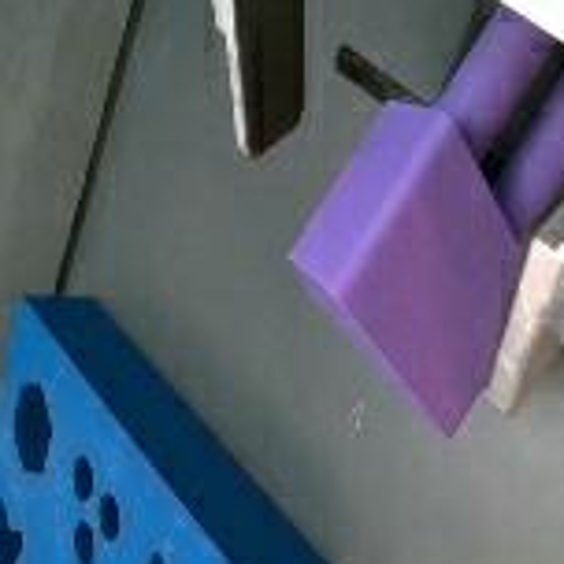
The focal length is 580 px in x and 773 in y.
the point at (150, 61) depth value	37.3cm
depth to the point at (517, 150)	15.9cm
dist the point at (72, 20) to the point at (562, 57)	28.5cm
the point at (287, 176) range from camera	30.2cm
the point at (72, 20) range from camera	37.3cm
